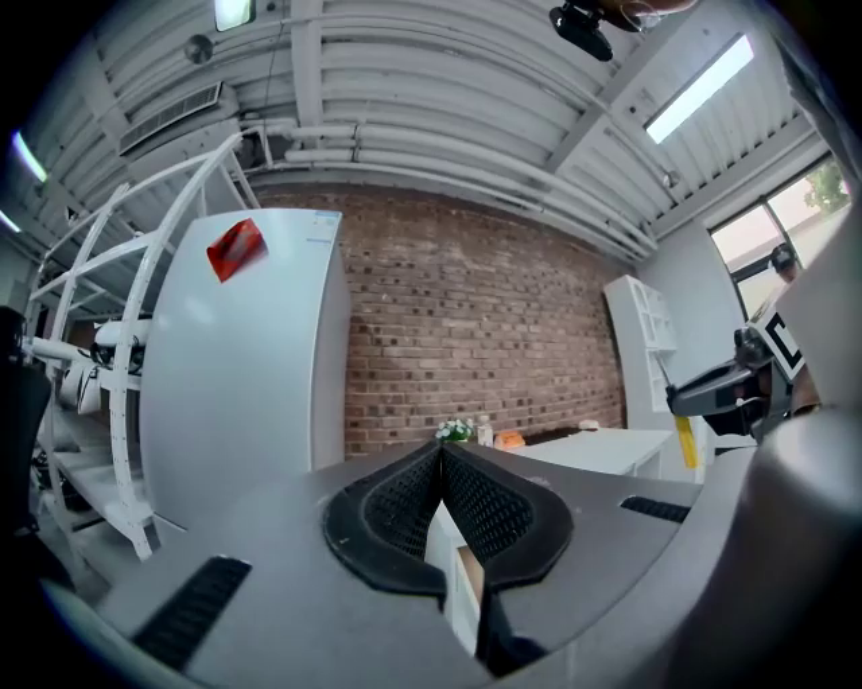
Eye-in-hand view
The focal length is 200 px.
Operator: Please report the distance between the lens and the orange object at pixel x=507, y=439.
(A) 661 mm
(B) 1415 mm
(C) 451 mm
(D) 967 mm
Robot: (D) 967 mm
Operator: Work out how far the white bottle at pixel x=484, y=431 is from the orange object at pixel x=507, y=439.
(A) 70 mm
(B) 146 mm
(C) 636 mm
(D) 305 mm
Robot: (B) 146 mm
